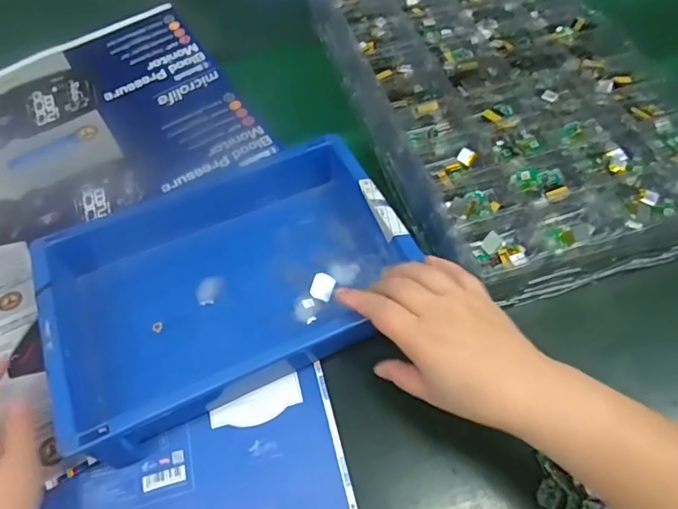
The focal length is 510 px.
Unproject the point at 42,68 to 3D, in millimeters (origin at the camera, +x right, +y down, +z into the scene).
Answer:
(-397, -249, 681)

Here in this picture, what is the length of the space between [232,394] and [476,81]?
0.447 metres

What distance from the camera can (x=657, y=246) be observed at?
46.6 centimetres

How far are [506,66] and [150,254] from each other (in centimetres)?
44.4

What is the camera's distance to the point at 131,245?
0.481m

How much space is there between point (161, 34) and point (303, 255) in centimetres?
43.6

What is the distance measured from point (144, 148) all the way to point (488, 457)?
20.07 inches

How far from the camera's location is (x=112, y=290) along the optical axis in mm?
464

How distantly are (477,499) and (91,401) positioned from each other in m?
0.317

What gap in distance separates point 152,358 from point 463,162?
1.152 ft

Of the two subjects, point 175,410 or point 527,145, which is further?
point 527,145

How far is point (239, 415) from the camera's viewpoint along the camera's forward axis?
425 mm

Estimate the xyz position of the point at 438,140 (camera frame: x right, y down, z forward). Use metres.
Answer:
(0.104, -0.120, 0.533)

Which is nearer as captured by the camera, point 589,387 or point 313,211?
point 589,387

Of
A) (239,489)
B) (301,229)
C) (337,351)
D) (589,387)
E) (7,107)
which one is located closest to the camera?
(589,387)

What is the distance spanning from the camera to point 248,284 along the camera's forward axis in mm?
480

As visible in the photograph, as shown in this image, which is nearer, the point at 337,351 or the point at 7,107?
the point at 337,351

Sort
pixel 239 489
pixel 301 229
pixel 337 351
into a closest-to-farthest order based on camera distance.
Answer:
pixel 239 489, pixel 337 351, pixel 301 229

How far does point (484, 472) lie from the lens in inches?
15.72

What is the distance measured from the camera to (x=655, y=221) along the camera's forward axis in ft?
1.517

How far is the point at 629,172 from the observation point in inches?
19.13

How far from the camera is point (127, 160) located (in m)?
0.614

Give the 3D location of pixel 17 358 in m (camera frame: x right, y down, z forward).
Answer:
(-0.296, 0.096, 0.469)
